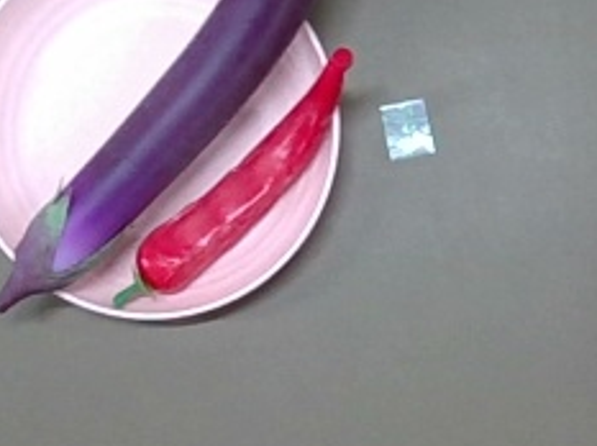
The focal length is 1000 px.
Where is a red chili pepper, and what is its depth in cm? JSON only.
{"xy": [180, 247], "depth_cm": 51.1}
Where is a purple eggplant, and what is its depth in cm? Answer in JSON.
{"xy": [260, 14], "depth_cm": 47.3}
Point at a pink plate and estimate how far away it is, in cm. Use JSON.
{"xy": [73, 47], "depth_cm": 52.5}
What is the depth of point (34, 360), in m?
0.544
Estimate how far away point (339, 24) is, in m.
0.534
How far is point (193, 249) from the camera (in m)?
0.513
